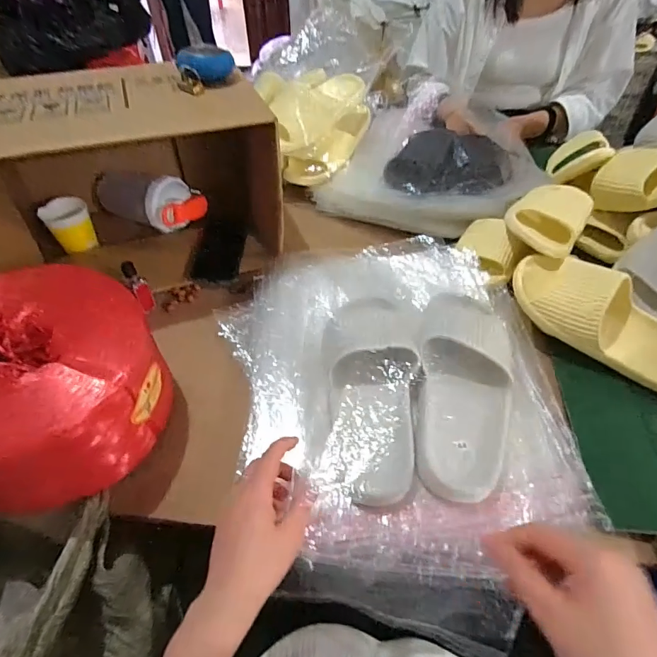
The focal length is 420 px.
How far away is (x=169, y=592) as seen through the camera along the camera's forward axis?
18.81 inches

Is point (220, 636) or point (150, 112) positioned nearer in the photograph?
point (220, 636)

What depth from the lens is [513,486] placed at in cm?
44.2

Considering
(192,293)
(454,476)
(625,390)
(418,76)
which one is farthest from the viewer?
(418,76)

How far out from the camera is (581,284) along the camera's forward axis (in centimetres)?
54.9

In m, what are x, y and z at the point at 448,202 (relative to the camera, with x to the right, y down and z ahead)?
(0.209, -0.220, 0.734)

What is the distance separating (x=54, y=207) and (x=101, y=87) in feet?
0.642

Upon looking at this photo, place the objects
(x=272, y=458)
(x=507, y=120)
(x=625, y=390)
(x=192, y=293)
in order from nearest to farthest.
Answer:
1. (x=272, y=458)
2. (x=625, y=390)
3. (x=192, y=293)
4. (x=507, y=120)

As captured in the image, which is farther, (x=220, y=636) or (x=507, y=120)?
(x=507, y=120)

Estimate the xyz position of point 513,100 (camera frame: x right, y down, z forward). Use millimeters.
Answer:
(463, -573, 1054)

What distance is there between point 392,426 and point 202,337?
1.112 feet

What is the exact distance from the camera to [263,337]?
58.2cm

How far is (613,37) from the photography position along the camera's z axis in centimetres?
93.5

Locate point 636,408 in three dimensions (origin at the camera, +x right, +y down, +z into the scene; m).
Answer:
(0.381, 0.099, 0.519)

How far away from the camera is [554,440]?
0.478m

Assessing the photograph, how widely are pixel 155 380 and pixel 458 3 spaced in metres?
1.058

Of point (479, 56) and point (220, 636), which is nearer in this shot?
point (220, 636)

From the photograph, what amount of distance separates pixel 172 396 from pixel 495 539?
38.9 centimetres

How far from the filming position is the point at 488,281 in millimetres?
636

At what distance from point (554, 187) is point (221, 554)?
66.1 centimetres

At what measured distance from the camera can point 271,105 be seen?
0.840 m

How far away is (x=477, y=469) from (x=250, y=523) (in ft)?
0.798

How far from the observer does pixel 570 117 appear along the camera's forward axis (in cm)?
103.6
